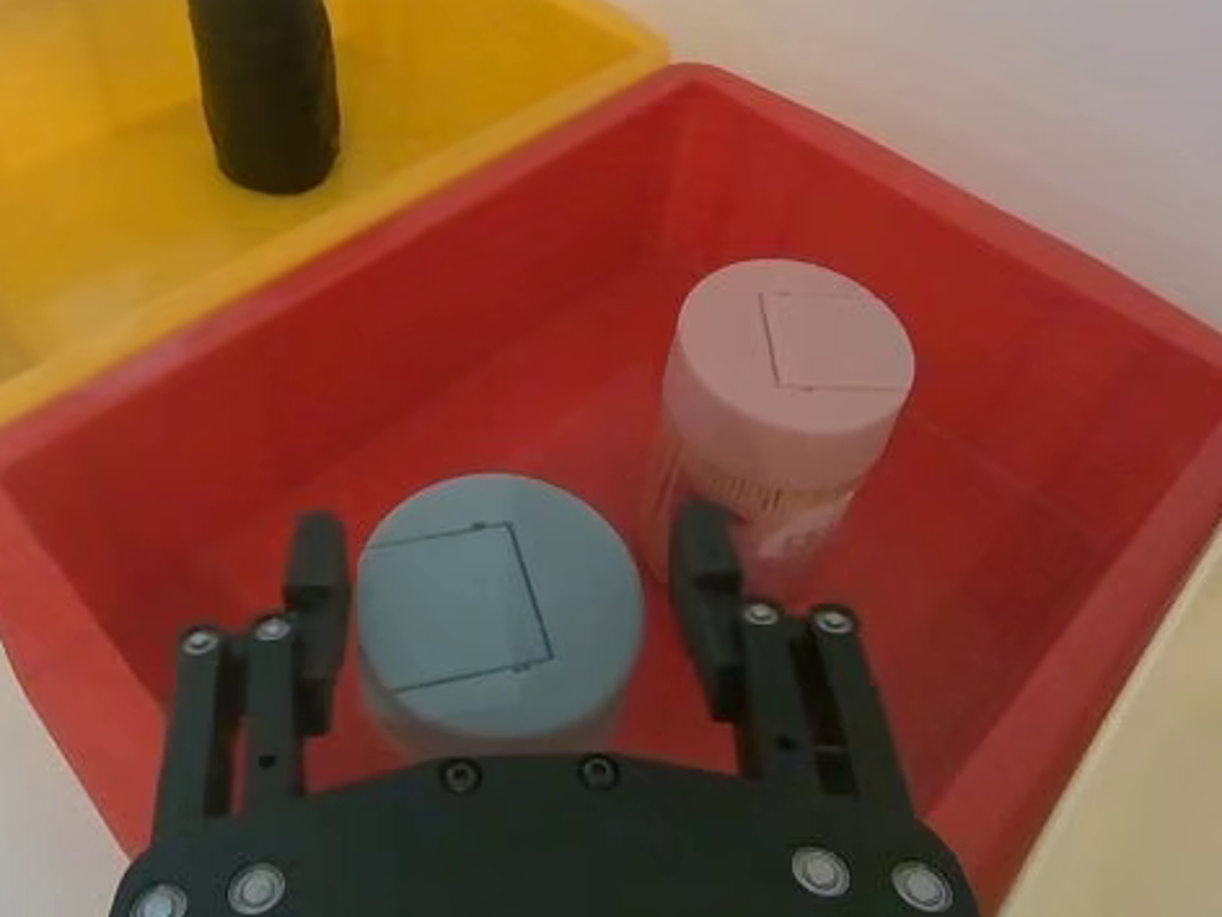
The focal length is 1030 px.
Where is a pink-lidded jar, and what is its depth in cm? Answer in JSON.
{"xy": [785, 395], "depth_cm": 20.6}
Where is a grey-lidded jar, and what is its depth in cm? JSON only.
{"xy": [493, 610], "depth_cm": 17.0}
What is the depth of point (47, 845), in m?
0.220
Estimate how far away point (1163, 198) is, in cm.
30.1
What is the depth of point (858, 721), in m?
0.129
